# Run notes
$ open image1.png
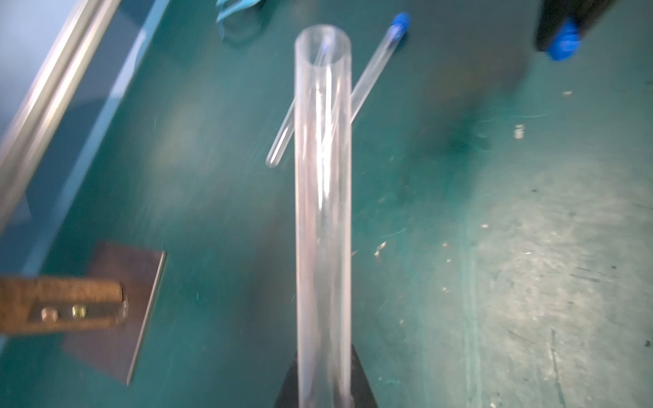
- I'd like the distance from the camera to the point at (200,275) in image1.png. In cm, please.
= 25.4
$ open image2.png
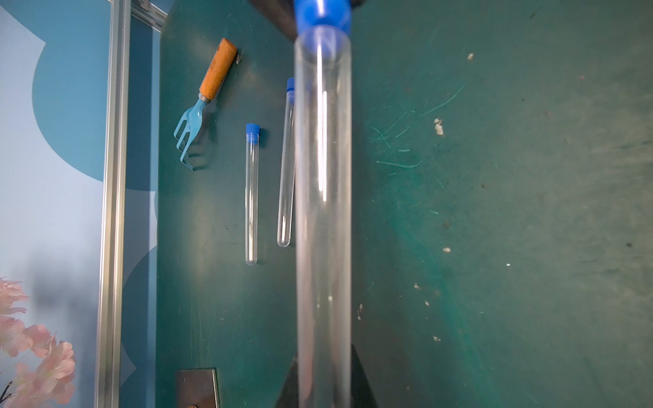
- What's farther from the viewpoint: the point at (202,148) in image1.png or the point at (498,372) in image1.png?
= point at (202,148) in image1.png
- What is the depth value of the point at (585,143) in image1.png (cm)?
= 16.7
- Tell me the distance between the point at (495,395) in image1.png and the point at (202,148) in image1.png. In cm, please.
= 36.9
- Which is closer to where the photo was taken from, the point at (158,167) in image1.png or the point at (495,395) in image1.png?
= point at (495,395) in image1.png
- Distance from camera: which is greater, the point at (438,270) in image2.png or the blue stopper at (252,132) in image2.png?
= blue stopper at (252,132) in image2.png
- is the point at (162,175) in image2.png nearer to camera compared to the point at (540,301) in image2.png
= No
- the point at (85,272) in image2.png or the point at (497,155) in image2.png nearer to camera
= point at (497,155) in image2.png
